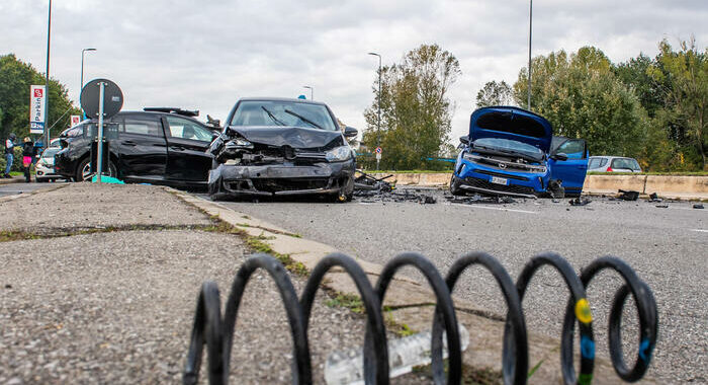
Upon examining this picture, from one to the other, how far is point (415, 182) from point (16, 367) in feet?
81.2

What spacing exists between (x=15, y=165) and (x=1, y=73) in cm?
5047

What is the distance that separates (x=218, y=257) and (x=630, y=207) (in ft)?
32.6

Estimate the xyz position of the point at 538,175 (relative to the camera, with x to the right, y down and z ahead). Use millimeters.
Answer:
(3768, -341, 12398)

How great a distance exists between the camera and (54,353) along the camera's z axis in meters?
1.81

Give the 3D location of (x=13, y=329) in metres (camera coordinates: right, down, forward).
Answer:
(-1.14, 0.46, 2.03)

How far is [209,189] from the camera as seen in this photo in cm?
965

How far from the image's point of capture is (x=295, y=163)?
9.09 meters

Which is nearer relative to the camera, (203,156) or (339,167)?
(339,167)

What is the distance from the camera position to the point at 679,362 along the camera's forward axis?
8.51 ft

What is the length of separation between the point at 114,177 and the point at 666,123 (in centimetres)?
4758

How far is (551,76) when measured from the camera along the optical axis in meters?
42.2

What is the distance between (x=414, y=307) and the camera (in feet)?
7.50

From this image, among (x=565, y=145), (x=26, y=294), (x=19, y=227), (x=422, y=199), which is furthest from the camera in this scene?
(x=565, y=145)

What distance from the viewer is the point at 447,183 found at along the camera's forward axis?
78.5 feet

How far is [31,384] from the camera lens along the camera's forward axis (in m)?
1.58

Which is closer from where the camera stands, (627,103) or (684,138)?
(627,103)

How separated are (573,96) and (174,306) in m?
40.7

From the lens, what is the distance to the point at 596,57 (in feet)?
206

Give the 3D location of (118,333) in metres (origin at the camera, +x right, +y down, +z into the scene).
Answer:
(-0.78, 0.47, 2.03)

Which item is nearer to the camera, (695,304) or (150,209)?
(695,304)

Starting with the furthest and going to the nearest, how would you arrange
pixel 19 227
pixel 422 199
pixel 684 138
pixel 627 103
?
pixel 684 138
pixel 627 103
pixel 422 199
pixel 19 227

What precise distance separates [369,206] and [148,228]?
4.96 m
